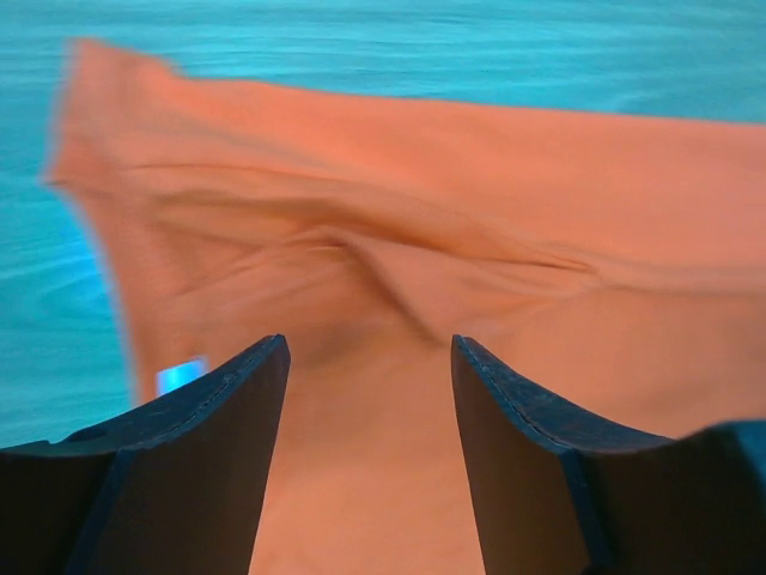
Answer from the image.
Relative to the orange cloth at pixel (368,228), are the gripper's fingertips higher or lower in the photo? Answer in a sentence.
In the photo, the gripper's fingertips appear lower than the orange cloth at pixel (368,228).
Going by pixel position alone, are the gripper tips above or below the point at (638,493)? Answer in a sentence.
The gripper tips appear above the point at (638,493) in the image.
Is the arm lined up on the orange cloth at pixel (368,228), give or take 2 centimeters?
Yes
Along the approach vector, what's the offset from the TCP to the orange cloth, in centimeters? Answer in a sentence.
Along the tool axis, the orange cloth sits beyond the tool tip by 6.3 centimeters.
